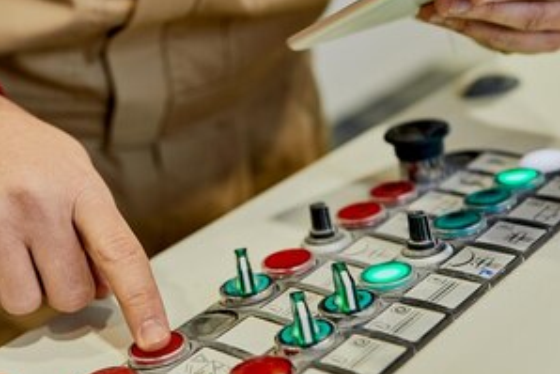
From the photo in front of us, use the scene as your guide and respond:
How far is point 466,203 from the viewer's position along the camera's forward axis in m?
0.75

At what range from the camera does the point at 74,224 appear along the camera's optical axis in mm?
667

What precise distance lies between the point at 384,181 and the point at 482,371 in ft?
0.92

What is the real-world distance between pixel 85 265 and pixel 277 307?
109 millimetres

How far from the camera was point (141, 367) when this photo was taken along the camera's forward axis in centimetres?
63

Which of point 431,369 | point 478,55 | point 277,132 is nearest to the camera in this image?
point 431,369

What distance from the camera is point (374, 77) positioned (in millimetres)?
2400

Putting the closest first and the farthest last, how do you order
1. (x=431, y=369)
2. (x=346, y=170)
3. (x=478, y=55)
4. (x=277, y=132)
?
(x=431, y=369), (x=346, y=170), (x=277, y=132), (x=478, y=55)

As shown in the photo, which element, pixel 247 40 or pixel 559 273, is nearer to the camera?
pixel 559 273

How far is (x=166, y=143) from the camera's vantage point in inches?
38.8

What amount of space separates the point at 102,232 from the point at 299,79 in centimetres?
46

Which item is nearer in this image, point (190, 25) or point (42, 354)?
point (42, 354)

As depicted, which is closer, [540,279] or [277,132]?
[540,279]

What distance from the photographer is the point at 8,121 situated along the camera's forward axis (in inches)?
26.9

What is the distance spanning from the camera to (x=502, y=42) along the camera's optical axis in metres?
0.84

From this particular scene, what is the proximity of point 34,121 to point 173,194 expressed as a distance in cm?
32

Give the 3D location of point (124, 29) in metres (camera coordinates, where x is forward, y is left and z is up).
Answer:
(0.89, 0.11, 0.12)

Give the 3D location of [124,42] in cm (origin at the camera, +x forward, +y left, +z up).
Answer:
(90, 12, 11)

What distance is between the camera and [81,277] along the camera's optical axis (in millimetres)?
672

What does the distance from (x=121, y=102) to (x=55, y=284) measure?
10.9 inches

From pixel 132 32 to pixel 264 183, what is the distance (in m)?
0.23

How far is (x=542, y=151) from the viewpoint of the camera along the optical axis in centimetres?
81

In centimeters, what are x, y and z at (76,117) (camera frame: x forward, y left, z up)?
(93, 16, 5)
